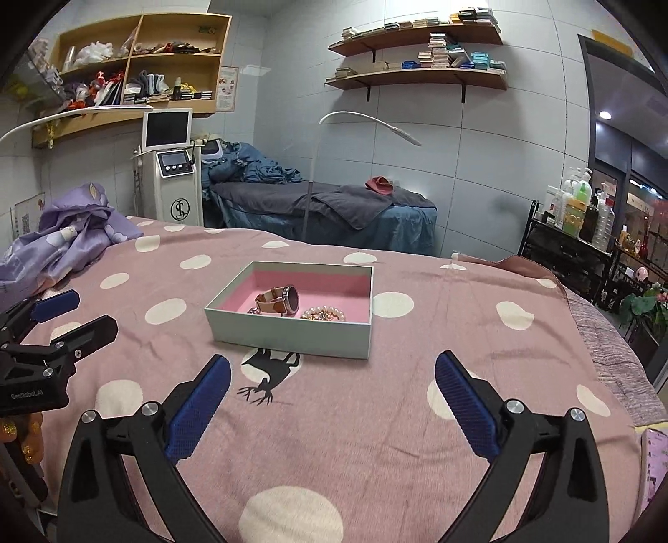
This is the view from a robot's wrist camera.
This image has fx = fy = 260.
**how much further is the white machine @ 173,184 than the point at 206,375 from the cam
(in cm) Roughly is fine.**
112 centimetres

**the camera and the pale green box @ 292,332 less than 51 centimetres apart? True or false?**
True

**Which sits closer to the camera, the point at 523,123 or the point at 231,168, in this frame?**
The point at 523,123

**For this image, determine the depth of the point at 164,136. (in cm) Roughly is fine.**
116 centimetres

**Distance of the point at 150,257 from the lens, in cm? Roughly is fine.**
48 centimetres

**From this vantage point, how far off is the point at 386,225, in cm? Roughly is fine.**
95 centimetres

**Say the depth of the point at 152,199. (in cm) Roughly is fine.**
116 centimetres

